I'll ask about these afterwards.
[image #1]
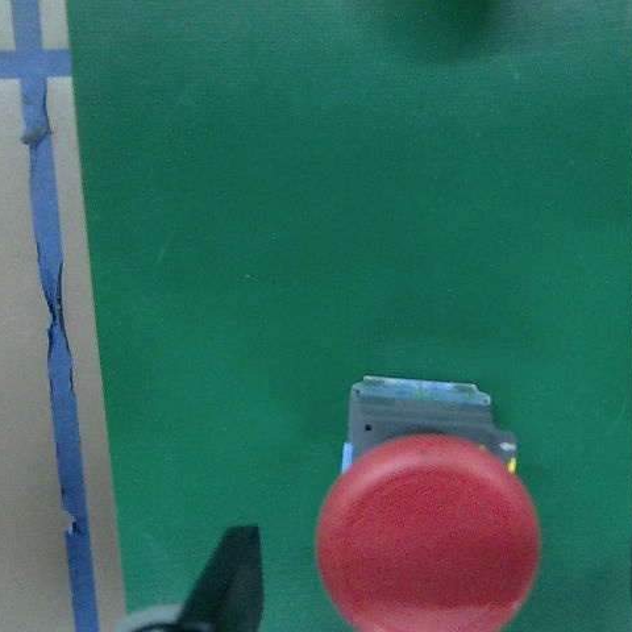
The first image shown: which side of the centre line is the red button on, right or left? right
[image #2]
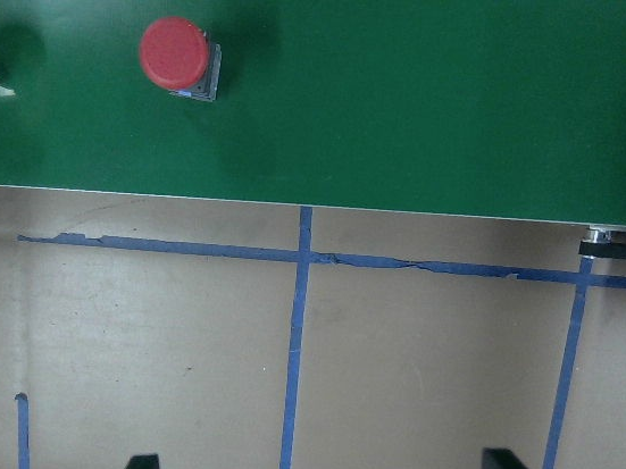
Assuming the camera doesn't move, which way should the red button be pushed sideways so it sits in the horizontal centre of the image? right
